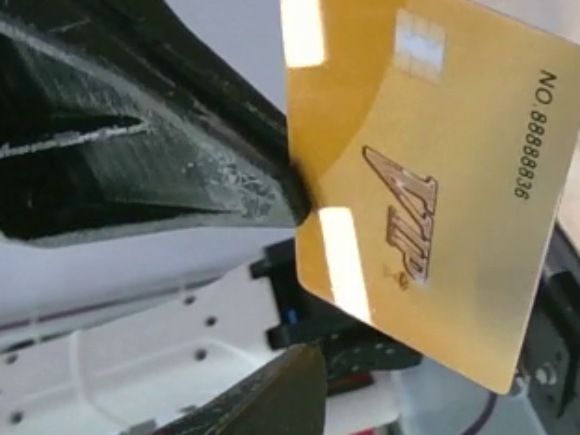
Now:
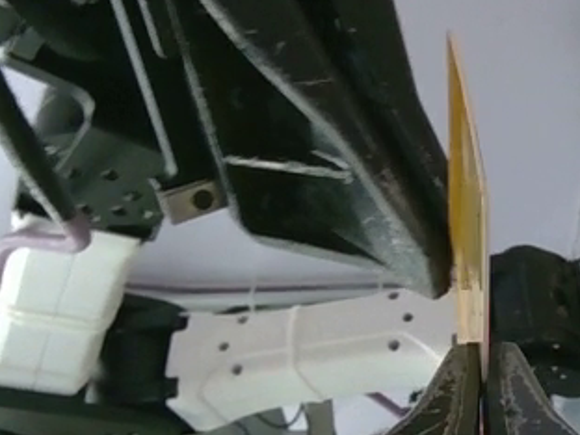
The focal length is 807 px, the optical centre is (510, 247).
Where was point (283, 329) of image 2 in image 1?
[65, 361]
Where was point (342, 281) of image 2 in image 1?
[137, 291]
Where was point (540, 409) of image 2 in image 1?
on the gripper
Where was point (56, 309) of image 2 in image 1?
out of view
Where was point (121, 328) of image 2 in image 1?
out of view
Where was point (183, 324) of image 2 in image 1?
out of view
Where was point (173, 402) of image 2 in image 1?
out of view
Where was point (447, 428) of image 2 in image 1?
on the gripper
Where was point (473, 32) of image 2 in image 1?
out of view
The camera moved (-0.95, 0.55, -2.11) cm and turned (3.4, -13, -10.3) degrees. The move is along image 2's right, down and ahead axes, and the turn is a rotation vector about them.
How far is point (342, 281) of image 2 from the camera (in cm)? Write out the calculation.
Same point in image 1: (137, 291)
Lens distortion: small
Corrected for the turn = (137, 291) rotated by (-3.4, 13, 10.3) degrees = (334, 287)
Parallax in x = 334 - 342 = -8 px, too small to triangulate
Estimated depth ≈ 85.8 cm
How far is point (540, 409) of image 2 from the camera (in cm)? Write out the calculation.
Same point in image 1: it moves with the camera, so can't triangulate
Estimated depth ≈ 10.8 cm
